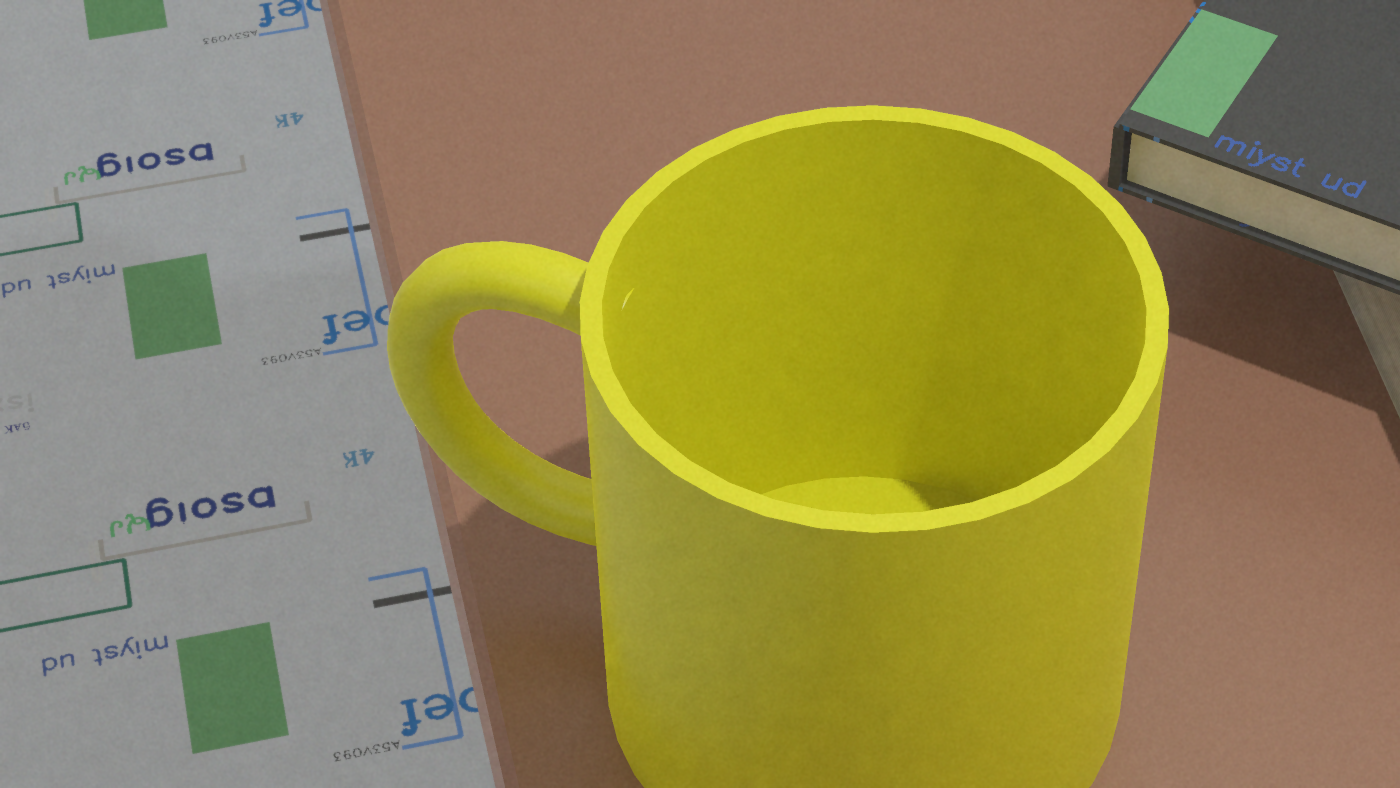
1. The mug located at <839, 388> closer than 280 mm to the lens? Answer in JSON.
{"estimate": false}
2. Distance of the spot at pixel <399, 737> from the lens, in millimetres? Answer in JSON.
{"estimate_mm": 1536}
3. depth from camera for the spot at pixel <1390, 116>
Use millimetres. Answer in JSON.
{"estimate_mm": 496}
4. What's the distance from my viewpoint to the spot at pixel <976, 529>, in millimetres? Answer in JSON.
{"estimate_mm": 394}
